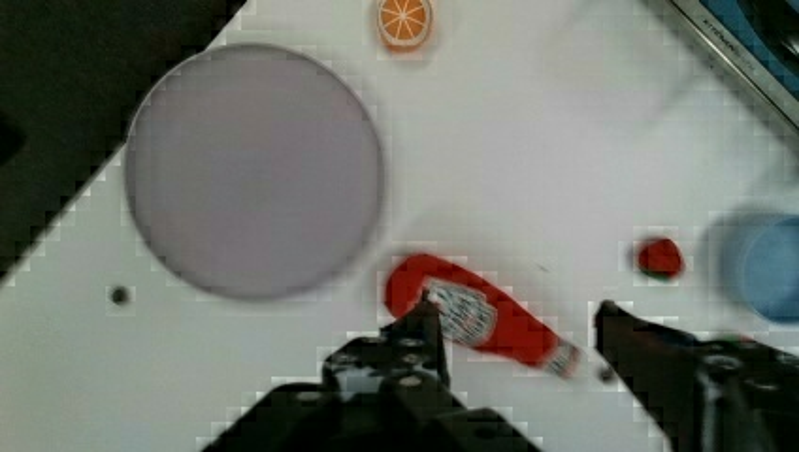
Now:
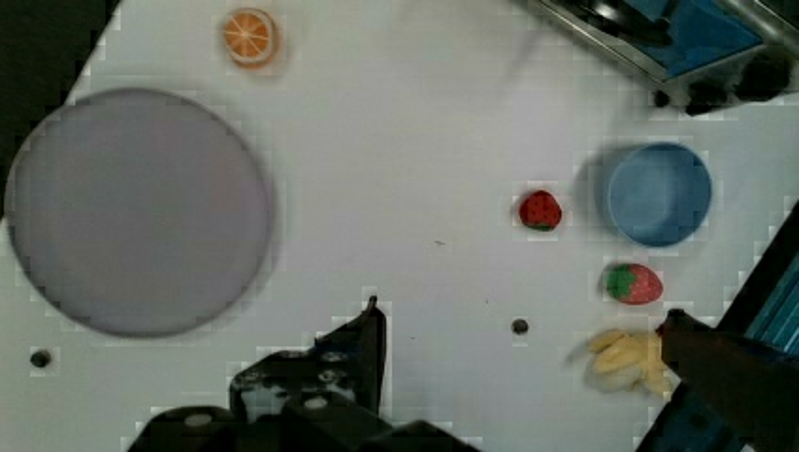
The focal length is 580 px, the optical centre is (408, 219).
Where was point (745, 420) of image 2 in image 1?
on the gripper
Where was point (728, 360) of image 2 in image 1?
on the gripper
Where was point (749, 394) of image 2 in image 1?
on the gripper
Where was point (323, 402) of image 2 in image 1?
on the gripper
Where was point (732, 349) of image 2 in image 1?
on the gripper
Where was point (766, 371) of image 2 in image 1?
on the gripper
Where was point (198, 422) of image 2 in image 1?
on the gripper
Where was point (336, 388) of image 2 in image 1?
on the gripper
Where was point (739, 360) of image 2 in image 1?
on the gripper
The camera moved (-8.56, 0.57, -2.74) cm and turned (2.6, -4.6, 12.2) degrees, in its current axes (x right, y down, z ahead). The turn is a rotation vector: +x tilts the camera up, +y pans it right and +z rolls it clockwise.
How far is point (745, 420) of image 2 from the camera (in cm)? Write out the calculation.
Match in image 1: it moves with the camera, so can't triangulate
Estimated depth ≈ 13.1 cm
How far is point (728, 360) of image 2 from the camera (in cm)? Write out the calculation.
Match in image 1: it moves with the camera, so can't triangulate
Estimated depth ≈ 13.8 cm
